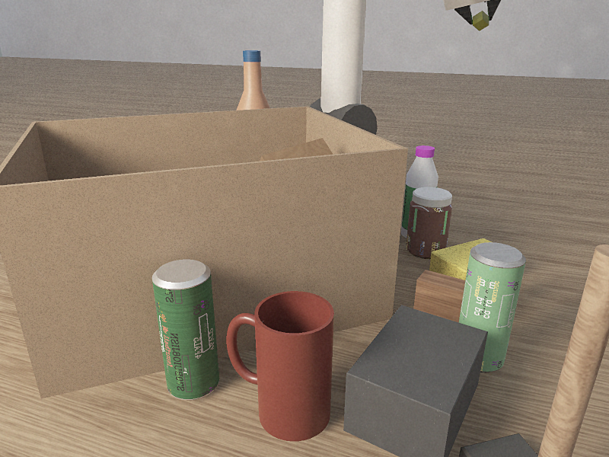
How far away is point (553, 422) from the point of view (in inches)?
12.76

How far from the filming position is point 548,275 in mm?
713

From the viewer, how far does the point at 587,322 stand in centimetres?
28.8

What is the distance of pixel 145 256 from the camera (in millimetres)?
457

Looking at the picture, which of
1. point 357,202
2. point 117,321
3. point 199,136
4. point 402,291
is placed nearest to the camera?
point 117,321

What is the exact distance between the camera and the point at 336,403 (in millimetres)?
471

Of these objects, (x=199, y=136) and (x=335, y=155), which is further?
(x=199, y=136)

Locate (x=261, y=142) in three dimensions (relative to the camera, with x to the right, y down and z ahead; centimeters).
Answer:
(-6.9, -13.8, 76.5)

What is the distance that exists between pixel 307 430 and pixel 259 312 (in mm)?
115

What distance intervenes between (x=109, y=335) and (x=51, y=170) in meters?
0.32

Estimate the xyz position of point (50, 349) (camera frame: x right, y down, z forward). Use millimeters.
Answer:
(-245, 117, 459)

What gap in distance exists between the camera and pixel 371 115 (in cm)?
98.4

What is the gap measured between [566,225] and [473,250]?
1.696 ft

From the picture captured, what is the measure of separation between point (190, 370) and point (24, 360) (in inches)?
8.43

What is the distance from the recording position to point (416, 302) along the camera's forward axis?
2.007 ft

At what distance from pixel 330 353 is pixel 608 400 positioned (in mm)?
296

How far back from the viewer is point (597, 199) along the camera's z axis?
1.02m

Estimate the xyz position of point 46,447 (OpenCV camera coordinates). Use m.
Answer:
(-0.228, 0.193, 0.420)

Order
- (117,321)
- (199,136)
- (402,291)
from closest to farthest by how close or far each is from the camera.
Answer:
(117,321) < (402,291) < (199,136)

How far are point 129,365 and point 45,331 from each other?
0.09m

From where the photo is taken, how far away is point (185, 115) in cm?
70.7

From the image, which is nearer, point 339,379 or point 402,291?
point 339,379
